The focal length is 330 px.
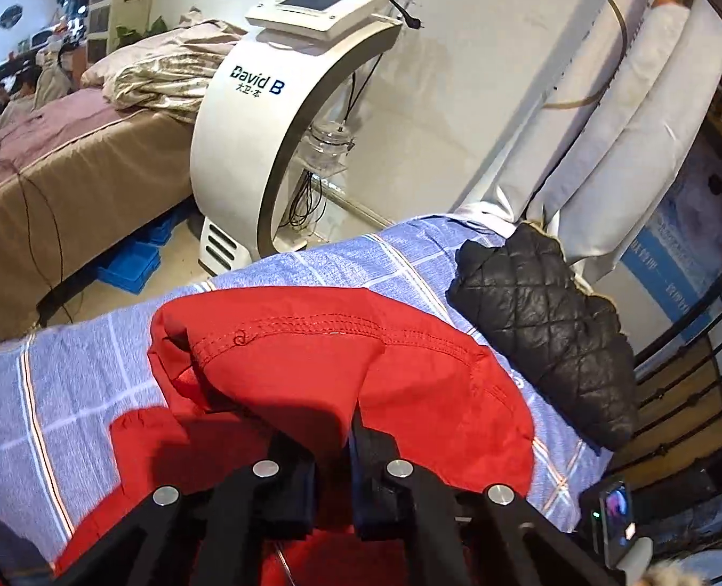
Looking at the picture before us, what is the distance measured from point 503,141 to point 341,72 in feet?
1.77

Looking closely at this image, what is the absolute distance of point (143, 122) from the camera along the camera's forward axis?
2.477ft

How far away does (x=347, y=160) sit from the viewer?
1.28 m

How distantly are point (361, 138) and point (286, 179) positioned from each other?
447 mm

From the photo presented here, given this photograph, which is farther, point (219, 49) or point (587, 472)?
point (219, 49)

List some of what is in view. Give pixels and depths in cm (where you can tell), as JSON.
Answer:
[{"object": "black quilted jacket", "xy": [548, 330], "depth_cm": 48.7}, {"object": "blue checked sheet", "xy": [85, 389], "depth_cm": 26.7}, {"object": "dark metal railing", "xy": [698, 378]}, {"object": "large red jacket", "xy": [335, 367]}, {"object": "brown-covered bed", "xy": [15, 197]}]

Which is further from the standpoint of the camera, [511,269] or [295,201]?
[295,201]

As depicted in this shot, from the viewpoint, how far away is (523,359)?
19.99 inches

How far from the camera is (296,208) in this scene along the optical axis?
1.37m

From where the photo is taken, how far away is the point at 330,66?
64.2cm

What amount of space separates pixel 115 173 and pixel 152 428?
94.5 cm

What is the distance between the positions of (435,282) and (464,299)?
0.07m

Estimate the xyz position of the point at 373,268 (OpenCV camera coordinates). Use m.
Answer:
(0.021, -0.041, 0.544)

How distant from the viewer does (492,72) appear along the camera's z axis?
806 millimetres

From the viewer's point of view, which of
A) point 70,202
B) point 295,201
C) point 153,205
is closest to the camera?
point 70,202

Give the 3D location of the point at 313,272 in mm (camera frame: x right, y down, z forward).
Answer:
(-72, -32, 495)

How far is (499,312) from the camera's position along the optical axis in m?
0.52

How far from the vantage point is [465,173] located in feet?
3.49
